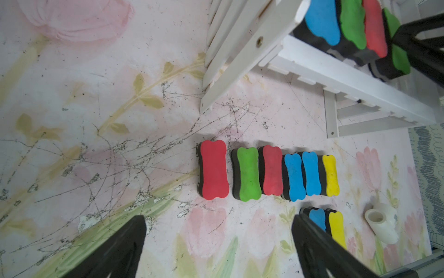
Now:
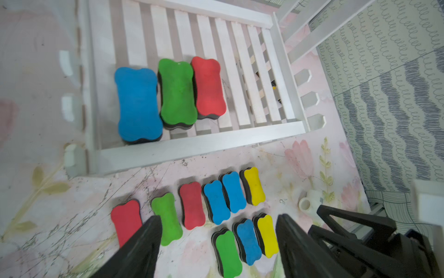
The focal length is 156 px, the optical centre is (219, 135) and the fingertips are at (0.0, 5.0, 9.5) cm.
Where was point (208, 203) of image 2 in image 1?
[286, 174]
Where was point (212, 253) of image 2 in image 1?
[279, 230]
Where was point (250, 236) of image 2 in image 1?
[321, 226]
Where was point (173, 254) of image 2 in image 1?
[243, 217]
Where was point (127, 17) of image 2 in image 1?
out of view
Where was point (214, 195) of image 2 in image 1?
[293, 168]
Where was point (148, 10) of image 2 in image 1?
out of view
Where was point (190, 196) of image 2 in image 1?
[271, 160]
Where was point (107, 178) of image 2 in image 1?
[197, 111]
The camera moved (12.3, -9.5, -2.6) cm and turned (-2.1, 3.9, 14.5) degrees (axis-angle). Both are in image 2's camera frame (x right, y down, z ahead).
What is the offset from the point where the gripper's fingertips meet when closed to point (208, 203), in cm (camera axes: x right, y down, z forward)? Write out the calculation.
Match in image 1: (286, 174)
Lens distortion: small
Corrected for the turn = (286, 174) rotated by (2.1, -3.9, -14.5) degrees = (280, 151)
Disparity in x = 280 - 208 = 72 px
Pixels from centre = 280 - 219 = 61 px
Depth = (focal length * move right - pixels from centre * move ahead) / disparity = (156 * 12.3 - 61 * (-2.6)) / 72 = (1918.8 - (-158.6)) / 72 = 2077.4 / 72 = 28.9 cm
Right of the camera ~ -2.0 cm
Down from the camera ~ 11.8 cm
From the fingertips = (right, down, depth) - fingertips = (-2.0, 11.8, 28.9) - (0.0, 5.0, 9.5) = (-2.0, 6.8, 19.4) cm
Between the fingers? no
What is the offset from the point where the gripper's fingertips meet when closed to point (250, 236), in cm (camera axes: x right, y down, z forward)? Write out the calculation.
Match in image 1: (321, 226)
Lens distortion: small
Corrected for the turn = (321, 226) rotated by (2.1, -3.9, -14.5) degrees = (322, 190)
Disparity in x = 322 - 250 = 72 px
Pixels from centre = 322 - 219 = 103 px
Depth = (focal length * move right - pixels from centre * move ahead) / disparity = (156 * 12.3 - 103 * (-2.6)) / 72 = (1918.8 - (-267.8)) / 72 = 2186.6 / 72 = 30.4 cm
Right of the camera ~ 6.1 cm
Down from the camera ~ 18.4 cm
From the fingertips = (right, down, depth) - fingertips = (6.1, 18.4, 30.4) - (0.0, 5.0, 9.5) = (6.1, 13.4, 20.9) cm
Between the fingers? no
